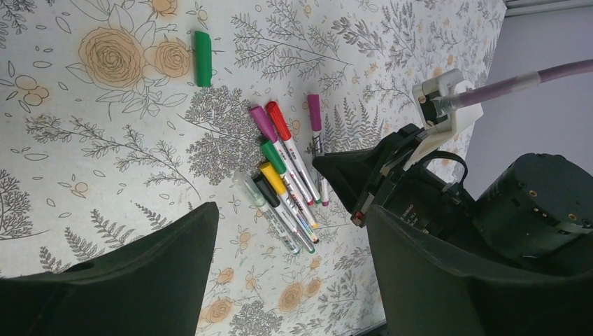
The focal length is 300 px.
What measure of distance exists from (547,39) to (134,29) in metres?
0.835

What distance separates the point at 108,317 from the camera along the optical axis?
62 mm

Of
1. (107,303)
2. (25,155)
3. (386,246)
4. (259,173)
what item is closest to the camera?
(107,303)

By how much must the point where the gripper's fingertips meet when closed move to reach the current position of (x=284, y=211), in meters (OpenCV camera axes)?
(-0.013, 0.026, 0.186)

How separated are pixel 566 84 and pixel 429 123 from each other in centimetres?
64.6

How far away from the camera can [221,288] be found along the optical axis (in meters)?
0.312

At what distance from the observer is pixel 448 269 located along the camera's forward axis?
0.070m

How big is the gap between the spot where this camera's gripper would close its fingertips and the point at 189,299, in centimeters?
6.2

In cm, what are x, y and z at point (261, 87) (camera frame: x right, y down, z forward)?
(-3.6, -8.1, 29.0)

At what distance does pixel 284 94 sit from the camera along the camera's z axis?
0.311 m

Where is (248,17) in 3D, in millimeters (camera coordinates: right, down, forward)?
(-44, -137, 265)

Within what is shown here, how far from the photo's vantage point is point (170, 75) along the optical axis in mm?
233

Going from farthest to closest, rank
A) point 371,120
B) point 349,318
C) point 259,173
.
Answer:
1. point 349,318
2. point 371,120
3. point 259,173

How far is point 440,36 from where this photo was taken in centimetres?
50.2

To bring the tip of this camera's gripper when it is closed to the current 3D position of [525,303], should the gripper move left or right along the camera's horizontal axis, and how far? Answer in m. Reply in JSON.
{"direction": "right", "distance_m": 0.040}

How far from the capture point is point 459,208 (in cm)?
24.4

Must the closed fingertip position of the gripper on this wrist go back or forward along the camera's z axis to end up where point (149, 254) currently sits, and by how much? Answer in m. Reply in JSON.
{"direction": "back", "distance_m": 0.066}

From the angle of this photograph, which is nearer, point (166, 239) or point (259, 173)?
point (166, 239)

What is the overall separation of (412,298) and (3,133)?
23.6 cm

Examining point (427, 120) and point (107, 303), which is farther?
point (427, 120)

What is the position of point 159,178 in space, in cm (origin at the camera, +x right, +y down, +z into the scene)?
(-11.4, 0.6, 24.4)

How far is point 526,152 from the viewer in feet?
2.187

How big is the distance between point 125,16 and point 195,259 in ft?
0.606

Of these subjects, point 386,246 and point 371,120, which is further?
point 371,120

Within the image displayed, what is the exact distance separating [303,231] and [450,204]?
0.585ft

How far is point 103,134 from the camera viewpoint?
21.1 cm

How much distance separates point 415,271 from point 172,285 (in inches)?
2.93
